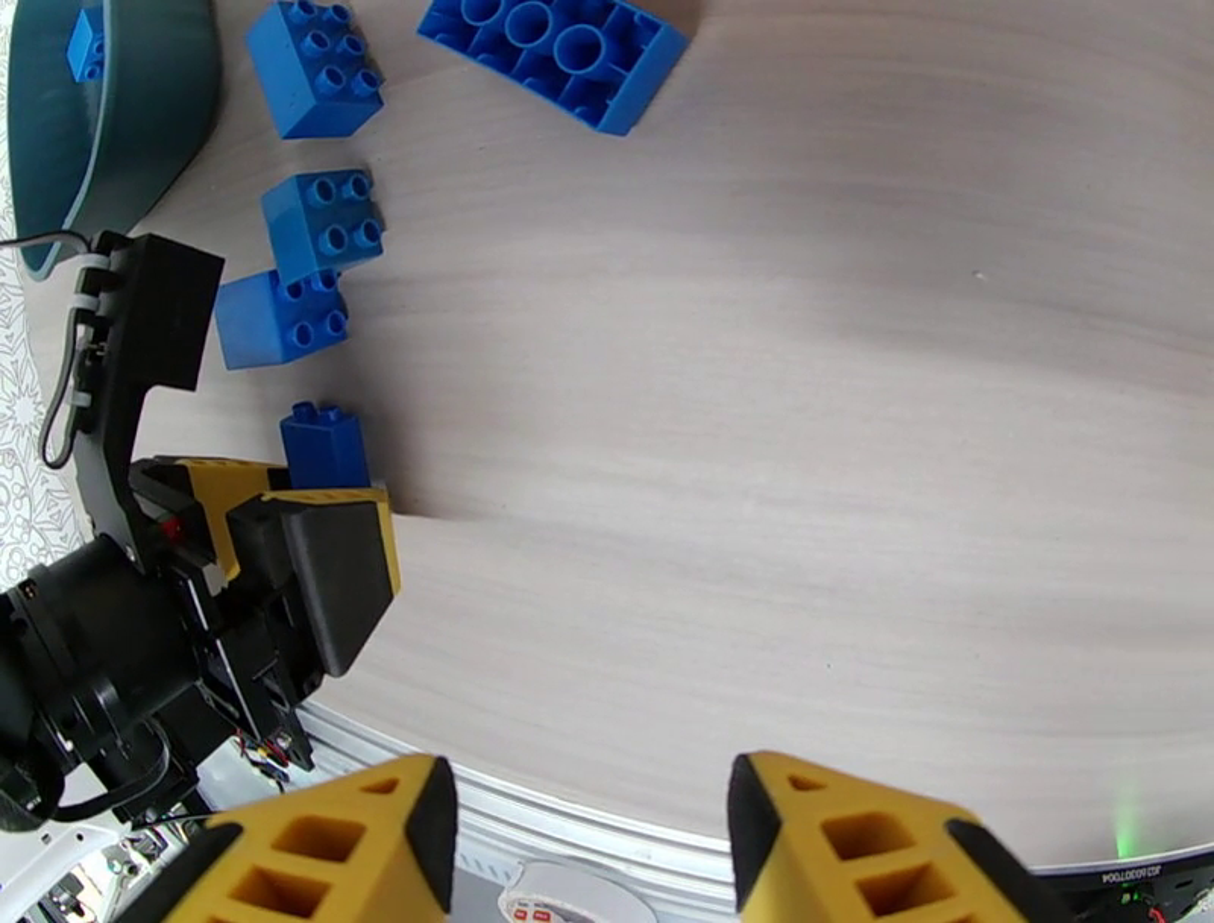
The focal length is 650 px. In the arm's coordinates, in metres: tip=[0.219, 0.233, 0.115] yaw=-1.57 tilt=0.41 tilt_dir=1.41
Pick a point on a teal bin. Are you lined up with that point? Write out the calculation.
Teal bin: pixel (137, 122)
Going straight down, the gripper lands at: (757, 505)
Offset right in the image: about -0.209 m
Offset up in the image: about 0.137 m
Image right, in the arm's axes = (cos(yaw), sin(yaw)) = (cos(-1.57), sin(-1.57)) = (0.001, -1.000)
Image up, in the arm's axes = (-sin(yaw), cos(yaw)) = (1.000, 0.001)
Move = offset right * image right + offset up * image up = -0.209 * (0.001, -1.000) + 0.137 * (1.000, 0.001) = (0.137, 0.209) m
Goal = tip + move = (0.219, 0.233) + (0.137, 0.209) = (0.356, 0.442) m
Length of the move = sqrt(0.137^2 + 0.209^2) = 0.250 m
Lined up (within 0.02 m)? 0.250 >= 0.02, so no
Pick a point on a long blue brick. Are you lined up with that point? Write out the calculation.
Long blue brick: pixel (554, 47)
Going straight down, the gripper lands at: (757, 505)
Offset right in the image: about -0.047 m
Offset up in the image: about 0.120 m
Image right, in the arm's axes = (cos(yaw), sin(yaw)) = (cos(-1.57), sin(-1.57)) = (0.001, -1.000)
Image up, in the arm's axes = (-sin(yaw), cos(yaw)) = (1.000, 0.001)
Move = offset right * image right + offset up * image up = -0.047 * (0.001, -1.000) + 0.120 * (1.000, 0.001) = (0.120, 0.047) m
Goal = tip + move = (0.219, 0.233) + (0.120, 0.047) = (0.339, 0.280) m
Length of the move = sqrt(0.120^2 + 0.047^2) = 0.129 m
Lined up (within 0.02 m)? 0.129 >= 0.02, so no
